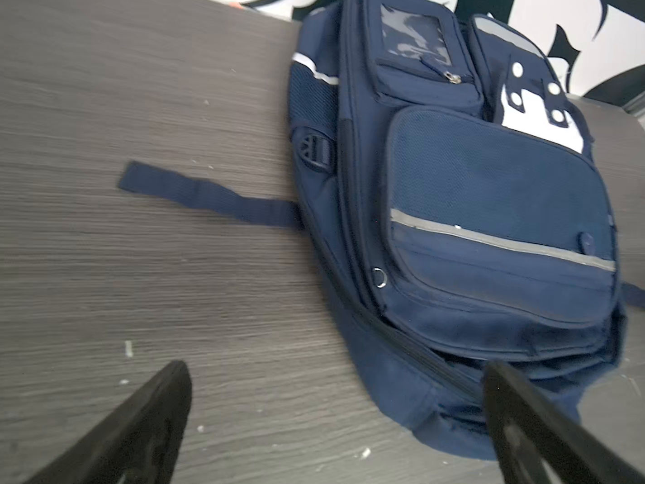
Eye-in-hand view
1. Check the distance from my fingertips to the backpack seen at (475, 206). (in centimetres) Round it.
20cm.
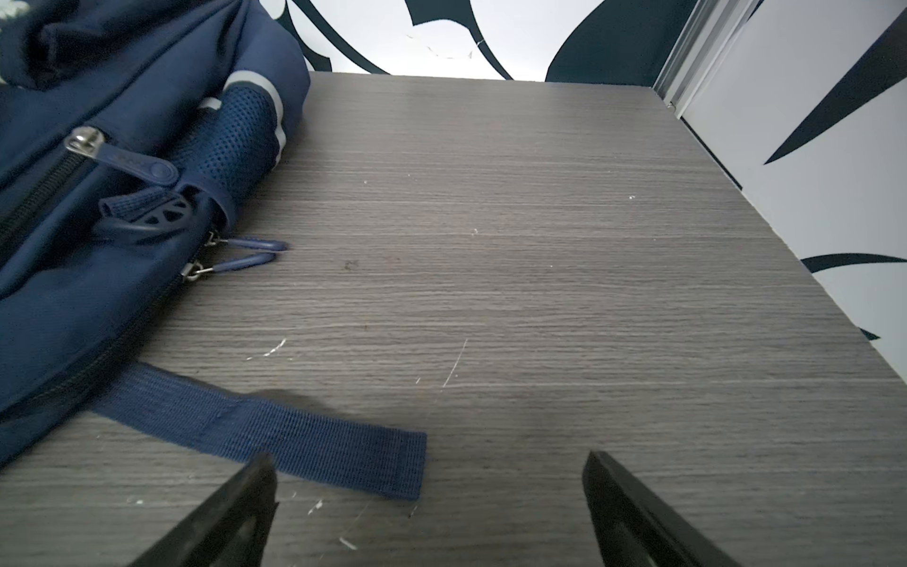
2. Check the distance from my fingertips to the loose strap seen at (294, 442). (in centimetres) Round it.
8cm.
